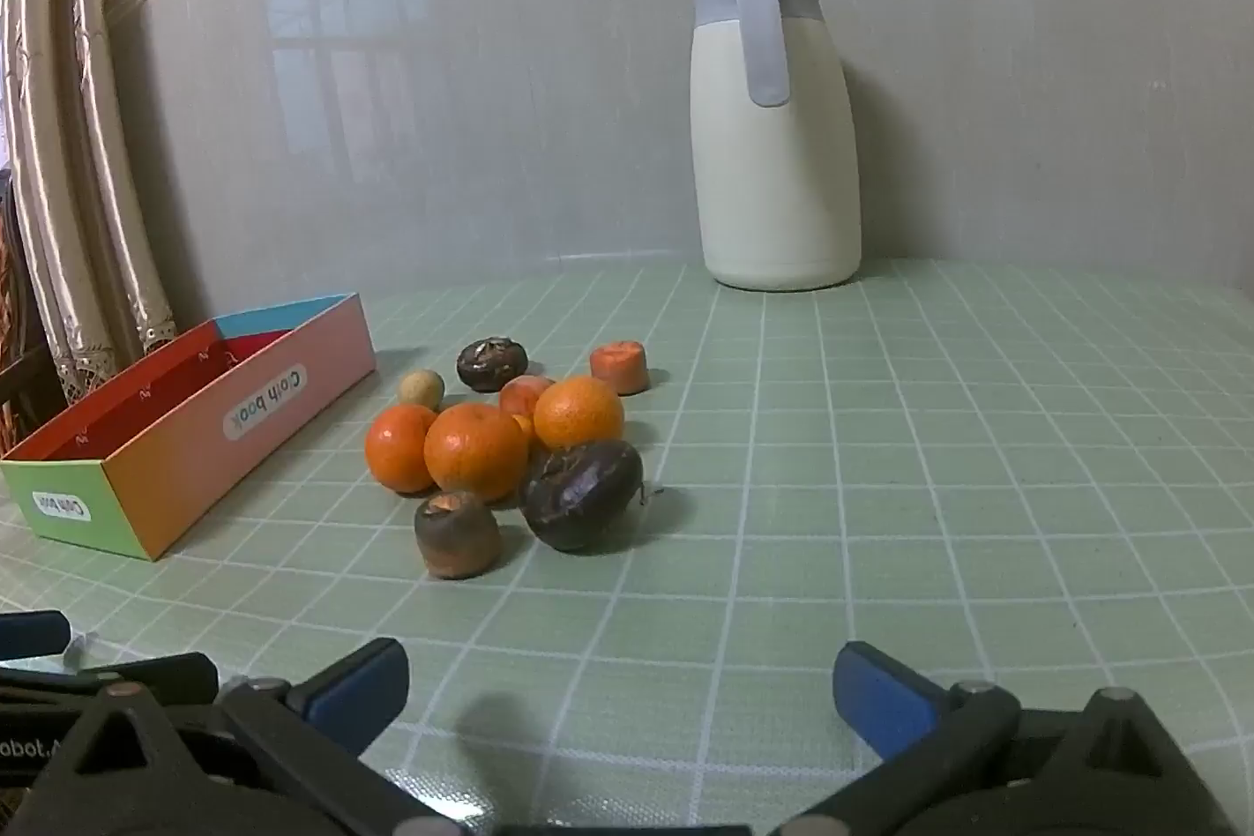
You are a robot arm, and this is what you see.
In this photo, the way the dark brown rough fruit at (578, 490) must go, left or right, to reach the box at (146, 451) is left.
To reach the horizontal middle of the picture, the small orange fruit at (397, 435) must slide right.
